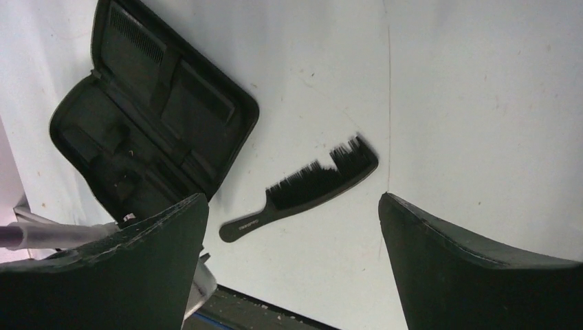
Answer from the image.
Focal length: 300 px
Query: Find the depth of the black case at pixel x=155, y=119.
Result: 329 mm
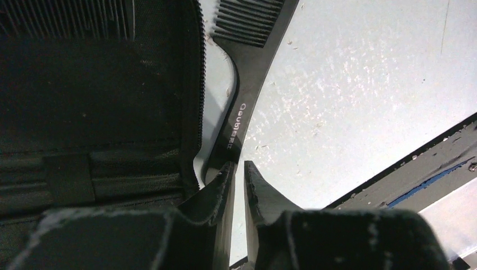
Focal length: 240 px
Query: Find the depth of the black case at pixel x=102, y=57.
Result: 91 mm
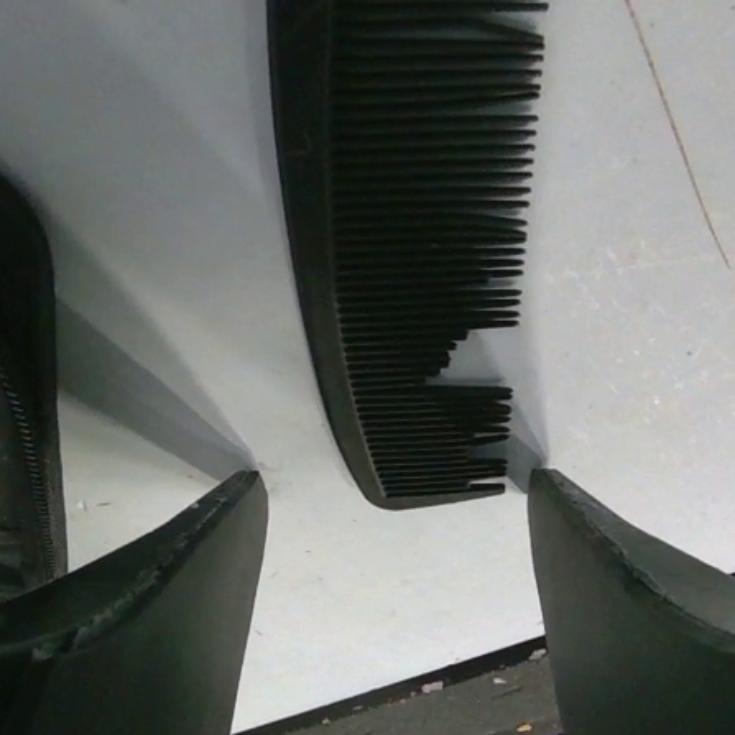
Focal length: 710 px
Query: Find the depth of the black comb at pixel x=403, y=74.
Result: 93 mm
